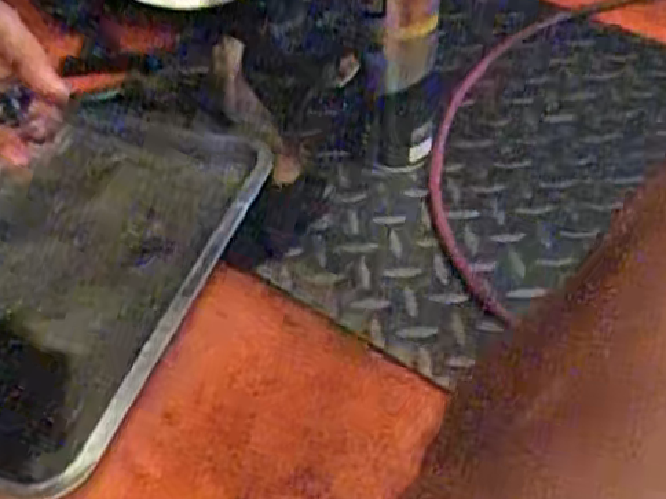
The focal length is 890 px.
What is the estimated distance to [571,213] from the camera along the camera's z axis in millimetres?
773

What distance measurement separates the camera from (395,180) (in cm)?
78.7

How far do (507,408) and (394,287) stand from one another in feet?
0.47

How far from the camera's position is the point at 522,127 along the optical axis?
0.83m

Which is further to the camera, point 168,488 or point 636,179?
point 636,179

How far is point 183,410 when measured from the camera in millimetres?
634

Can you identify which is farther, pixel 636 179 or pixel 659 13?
pixel 659 13

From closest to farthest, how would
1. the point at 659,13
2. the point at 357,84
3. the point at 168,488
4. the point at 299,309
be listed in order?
1. the point at 168,488
2. the point at 299,309
3. the point at 357,84
4. the point at 659,13

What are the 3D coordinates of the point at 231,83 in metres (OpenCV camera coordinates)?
(-0.086, -0.142, 0.775)

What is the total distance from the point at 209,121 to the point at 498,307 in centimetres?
29.2

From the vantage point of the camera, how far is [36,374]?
669 mm

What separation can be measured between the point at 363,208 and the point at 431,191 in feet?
0.21

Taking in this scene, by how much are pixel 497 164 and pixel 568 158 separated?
0.07m

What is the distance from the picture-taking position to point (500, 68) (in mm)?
823

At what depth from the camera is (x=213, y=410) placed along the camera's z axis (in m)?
0.63

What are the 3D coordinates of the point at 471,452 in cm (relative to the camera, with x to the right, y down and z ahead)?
(9.3, 13.7, 59.2)

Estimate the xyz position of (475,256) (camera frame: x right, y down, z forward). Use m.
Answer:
(0.116, 0.006, 0.714)

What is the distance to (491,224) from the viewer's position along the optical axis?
0.74 metres

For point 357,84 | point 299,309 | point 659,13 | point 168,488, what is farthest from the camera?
point 659,13

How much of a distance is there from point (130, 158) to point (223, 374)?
23.2cm

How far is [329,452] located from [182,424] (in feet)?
0.35

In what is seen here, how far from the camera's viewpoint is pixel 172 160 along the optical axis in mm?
773

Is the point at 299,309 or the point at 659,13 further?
the point at 659,13
